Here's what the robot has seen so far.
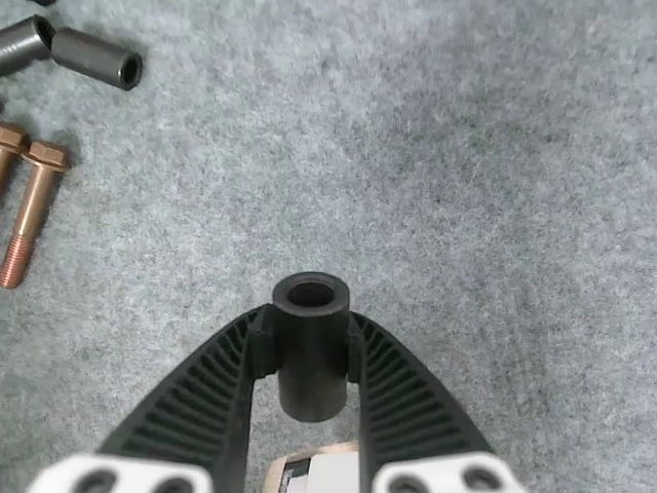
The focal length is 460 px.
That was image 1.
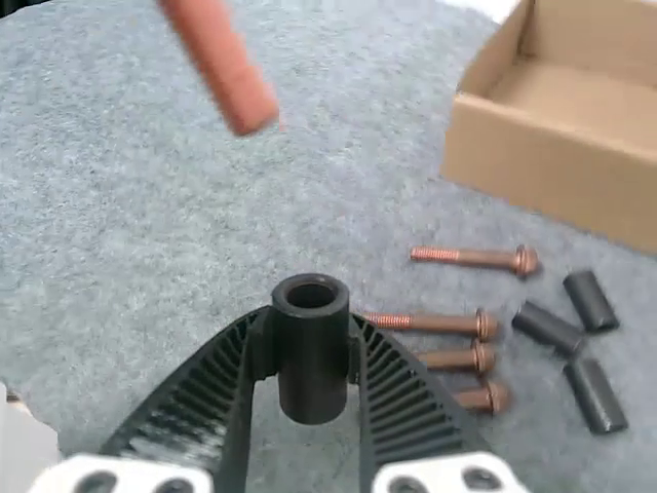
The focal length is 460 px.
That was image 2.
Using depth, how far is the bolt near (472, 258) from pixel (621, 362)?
9.6 centimeters.

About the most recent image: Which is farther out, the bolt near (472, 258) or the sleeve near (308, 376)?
The bolt.

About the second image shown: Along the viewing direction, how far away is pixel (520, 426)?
23.4 centimeters.

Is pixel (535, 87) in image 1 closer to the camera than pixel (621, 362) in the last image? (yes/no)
Yes.

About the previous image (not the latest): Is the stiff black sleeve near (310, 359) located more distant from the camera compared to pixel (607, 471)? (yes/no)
No.

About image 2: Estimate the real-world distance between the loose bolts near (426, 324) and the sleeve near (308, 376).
14.7 centimeters.

